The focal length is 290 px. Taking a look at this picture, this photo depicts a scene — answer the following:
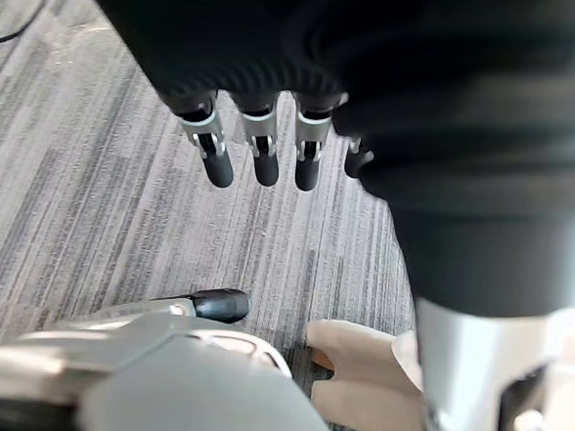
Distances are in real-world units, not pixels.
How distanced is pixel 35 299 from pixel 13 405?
1.579 ft

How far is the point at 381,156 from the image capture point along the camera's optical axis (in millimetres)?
67

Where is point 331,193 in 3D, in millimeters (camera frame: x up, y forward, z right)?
(52, 693, 101)

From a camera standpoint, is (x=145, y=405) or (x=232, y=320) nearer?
(x=145, y=405)

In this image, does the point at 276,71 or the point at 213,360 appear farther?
the point at 213,360

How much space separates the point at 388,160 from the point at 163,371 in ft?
0.450

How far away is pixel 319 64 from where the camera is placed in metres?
0.065

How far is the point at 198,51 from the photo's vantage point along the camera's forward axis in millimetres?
74

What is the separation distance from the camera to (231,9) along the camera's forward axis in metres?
0.062

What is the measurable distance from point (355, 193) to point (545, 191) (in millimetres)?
668

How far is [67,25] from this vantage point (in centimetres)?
64.3

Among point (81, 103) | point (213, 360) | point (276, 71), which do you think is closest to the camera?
point (276, 71)

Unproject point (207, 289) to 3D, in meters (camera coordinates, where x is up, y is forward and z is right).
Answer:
(-0.146, 0.570, -0.156)

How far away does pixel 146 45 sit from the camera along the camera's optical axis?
0.075 m

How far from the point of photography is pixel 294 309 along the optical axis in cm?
60.7

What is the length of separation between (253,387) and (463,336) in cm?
9.6

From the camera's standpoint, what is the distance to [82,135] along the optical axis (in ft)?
1.921

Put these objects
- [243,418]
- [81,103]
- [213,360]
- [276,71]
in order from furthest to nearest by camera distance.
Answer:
[81,103]
[213,360]
[243,418]
[276,71]

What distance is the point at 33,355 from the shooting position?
0.149m

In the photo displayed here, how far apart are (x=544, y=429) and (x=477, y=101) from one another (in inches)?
6.43

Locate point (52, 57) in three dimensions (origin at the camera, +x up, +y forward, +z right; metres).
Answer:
(0.325, 0.615, -0.483)

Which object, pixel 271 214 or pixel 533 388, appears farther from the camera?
pixel 271 214

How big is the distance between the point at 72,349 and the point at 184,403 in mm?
86
